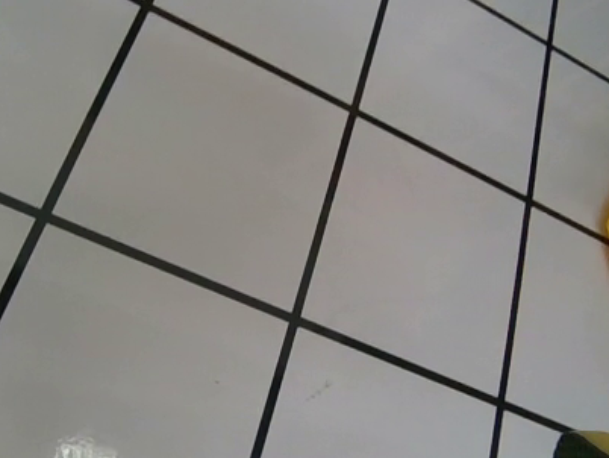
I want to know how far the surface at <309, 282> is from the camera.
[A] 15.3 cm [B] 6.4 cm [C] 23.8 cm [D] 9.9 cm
C
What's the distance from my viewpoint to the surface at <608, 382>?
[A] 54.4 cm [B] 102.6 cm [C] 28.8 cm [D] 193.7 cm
C
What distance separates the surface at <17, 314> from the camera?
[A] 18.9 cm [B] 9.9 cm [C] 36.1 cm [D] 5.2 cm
A
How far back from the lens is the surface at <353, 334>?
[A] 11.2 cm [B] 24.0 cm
B
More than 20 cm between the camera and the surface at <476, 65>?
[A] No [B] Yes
B
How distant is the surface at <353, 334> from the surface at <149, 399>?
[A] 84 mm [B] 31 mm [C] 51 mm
A
